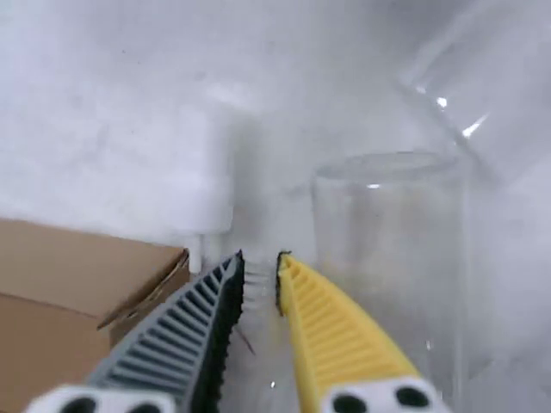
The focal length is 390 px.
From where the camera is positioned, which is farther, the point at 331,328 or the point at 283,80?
the point at 283,80

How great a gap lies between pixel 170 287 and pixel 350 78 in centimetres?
10.0

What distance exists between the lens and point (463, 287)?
0.451 ft

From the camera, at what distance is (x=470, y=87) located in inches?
4.81

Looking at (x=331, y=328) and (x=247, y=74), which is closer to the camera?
(x=331, y=328)

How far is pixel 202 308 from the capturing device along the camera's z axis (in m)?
0.105

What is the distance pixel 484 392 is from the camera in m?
0.144

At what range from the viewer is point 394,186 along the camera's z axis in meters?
0.134

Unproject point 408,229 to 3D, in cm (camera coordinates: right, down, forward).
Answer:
(4.6, 0.7, 13.6)

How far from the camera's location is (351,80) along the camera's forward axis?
12.9 centimetres

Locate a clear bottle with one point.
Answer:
[387,249]

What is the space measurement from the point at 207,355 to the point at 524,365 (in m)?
0.118

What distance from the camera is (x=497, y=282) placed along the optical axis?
0.134 metres

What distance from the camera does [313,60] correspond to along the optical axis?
0.428ft

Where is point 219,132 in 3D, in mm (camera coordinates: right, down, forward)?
(-21, -28, 144)

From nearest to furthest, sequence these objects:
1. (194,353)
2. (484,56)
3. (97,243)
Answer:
(194,353) → (484,56) → (97,243)

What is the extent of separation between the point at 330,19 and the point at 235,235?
0.274ft

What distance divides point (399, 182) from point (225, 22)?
81mm
